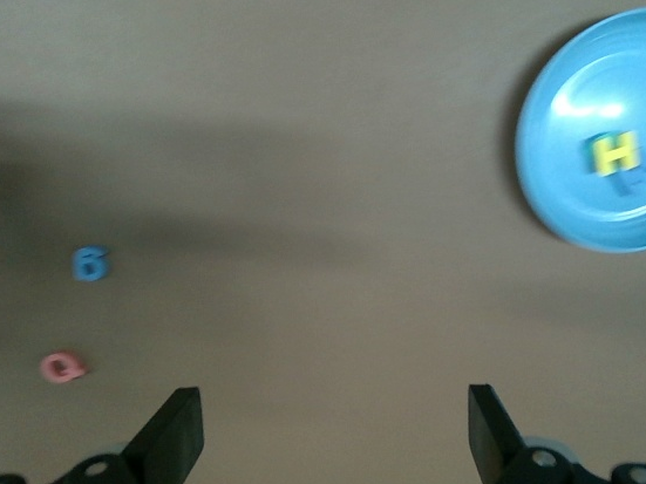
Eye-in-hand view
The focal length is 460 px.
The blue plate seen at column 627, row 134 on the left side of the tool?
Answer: No
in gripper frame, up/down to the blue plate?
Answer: Up 11.2 centimeters
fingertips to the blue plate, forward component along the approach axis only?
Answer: 22.5 centimeters
